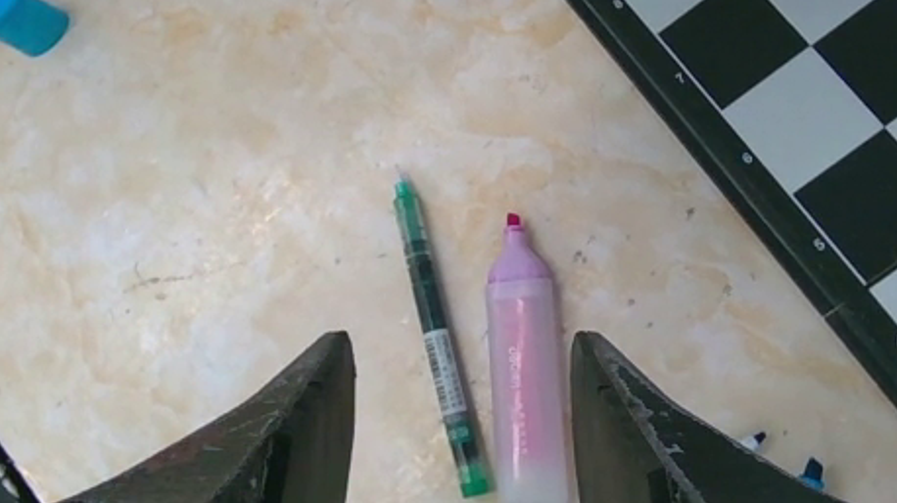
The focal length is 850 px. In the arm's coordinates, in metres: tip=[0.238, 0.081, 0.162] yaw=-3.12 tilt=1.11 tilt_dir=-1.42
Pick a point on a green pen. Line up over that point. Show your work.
Green pen: pixel (420, 259)
Going straight down, the gripper lands at: (576, 389)
Error right in the picture: about -0.055 m
Error up in the picture: about 0.047 m
Picture right, in the arm's axes = (cos(yaw), sin(yaw)) = (cos(-3.12), sin(-3.12)) = (-1.000, -0.022)
Picture up, in the arm's axes = (-sin(yaw), cos(yaw)) = (0.022, -1.000)
Move = error right * picture right + error up * picture up = -0.055 * (-1.000, -0.022) + 0.047 * (0.022, -1.000) = (0.056, -0.046) m
Goal = tip + move = (0.238, 0.081) + (0.056, -0.046) = (0.294, 0.035) m
Length of the move = sqrt(0.056^2 + (-0.046)^2) = 0.072 m
Lined up to begin with (within 0.02 m)? 0.072 >= 0.02, so no
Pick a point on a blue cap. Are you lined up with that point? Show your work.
Blue cap: pixel (16, 14)
Going straight down, the gripper lands at: (576, 389)
Error right in the picture: about -0.234 m
Error up in the picture: about 0.157 m
Picture right, in the arm's axes = (cos(yaw), sin(yaw)) = (cos(-3.12), sin(-3.12)) = (-1.000, -0.022)
Picture up, in the arm's axes = (-sin(yaw), cos(yaw)) = (0.022, -1.000)
Move = error right * picture right + error up * picture up = -0.234 * (-1.000, -0.022) + 0.157 * (0.022, -1.000) = (0.237, -0.152) m
Goal = tip + move = (0.238, 0.081) + (0.237, -0.152) = (0.475, -0.071) m
Length of the move = sqrt(0.237^2 + (-0.152)^2) = 0.282 m
Lined up (within 0.02 m)? 0.282 >= 0.02, so no
